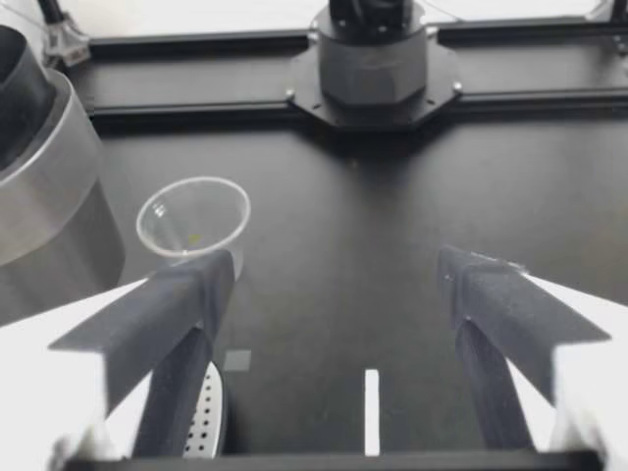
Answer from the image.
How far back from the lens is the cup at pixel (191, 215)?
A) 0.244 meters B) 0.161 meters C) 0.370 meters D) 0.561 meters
D) 0.561 meters
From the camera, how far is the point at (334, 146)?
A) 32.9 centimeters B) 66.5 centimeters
B) 66.5 centimeters
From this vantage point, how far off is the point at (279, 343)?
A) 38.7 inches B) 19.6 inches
B) 19.6 inches
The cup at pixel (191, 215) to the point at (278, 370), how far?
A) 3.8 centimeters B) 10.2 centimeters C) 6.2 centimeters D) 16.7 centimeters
D) 16.7 centimeters
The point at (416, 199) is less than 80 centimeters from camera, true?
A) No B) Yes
B) Yes
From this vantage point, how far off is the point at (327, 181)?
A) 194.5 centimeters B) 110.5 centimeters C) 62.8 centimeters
C) 62.8 centimeters
